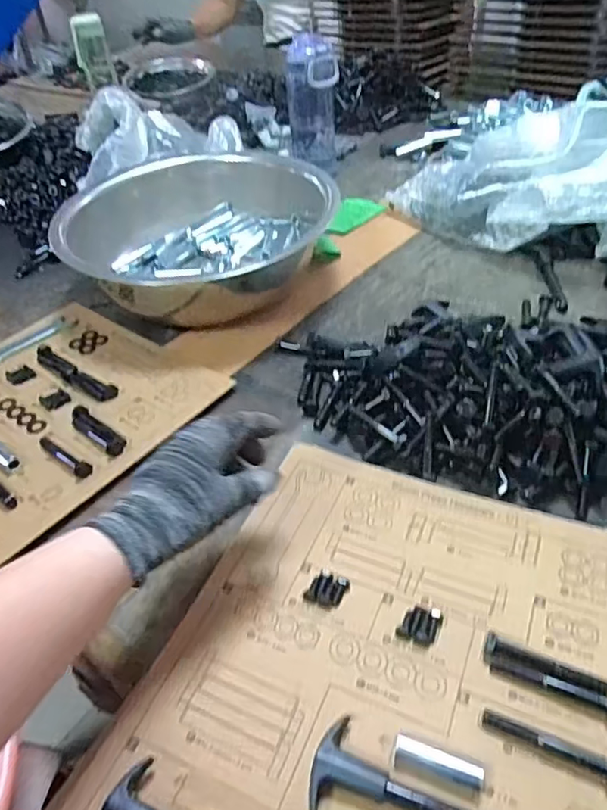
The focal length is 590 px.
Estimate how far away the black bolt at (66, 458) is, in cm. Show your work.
Endpoints: (39, 441), (91, 474)
Actual size ≈ 5.8 cm
Size in the image = sqrt((91 - 39)^2 + (474 - 441)^2) = 62 px
Distance = focal length * actual size / size in the image = 590 * 5.8 / 62 = 55.2 cm
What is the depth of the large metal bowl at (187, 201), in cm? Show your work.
Endpoints: (48, 230), (334, 216)
Actual size ≈ 37.7 cm
Size in the image = sqrt((334 - 48)^2 + (230 - 216)^2) = 286 px
Distance = focal length * actual size / size in the image = 590 * 37.7 / 286 = 77.8 cm
